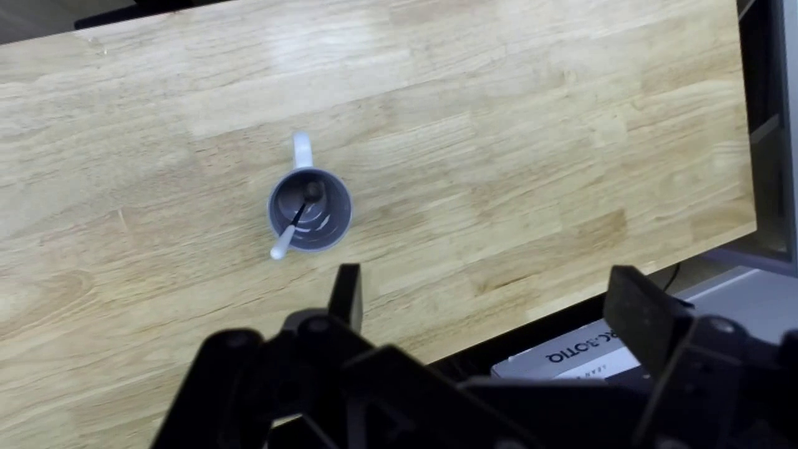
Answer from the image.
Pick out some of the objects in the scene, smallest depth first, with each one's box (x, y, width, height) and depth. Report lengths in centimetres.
- gray mug: [267, 132, 86, 120], 54.2 cm
- spoon with white handle: [270, 181, 52, 79], 54.8 cm

